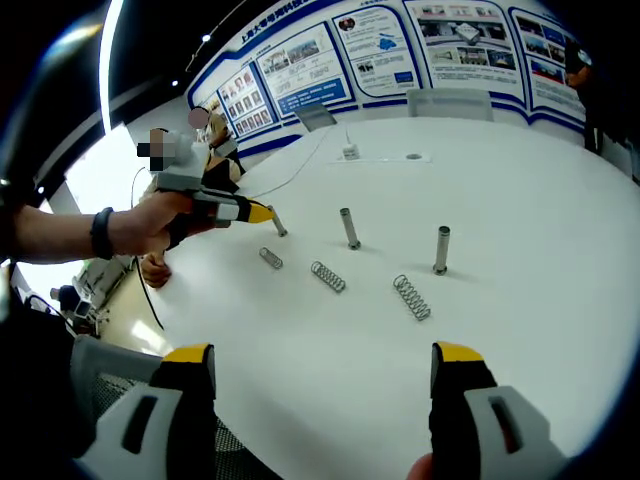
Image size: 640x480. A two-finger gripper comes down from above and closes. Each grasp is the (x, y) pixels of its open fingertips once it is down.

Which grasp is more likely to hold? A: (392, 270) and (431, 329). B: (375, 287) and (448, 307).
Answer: A

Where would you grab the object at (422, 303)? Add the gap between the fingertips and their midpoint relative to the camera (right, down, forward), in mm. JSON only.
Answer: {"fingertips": [[388, 273], [435, 325]], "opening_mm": 82, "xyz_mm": [87, 50, 196]}

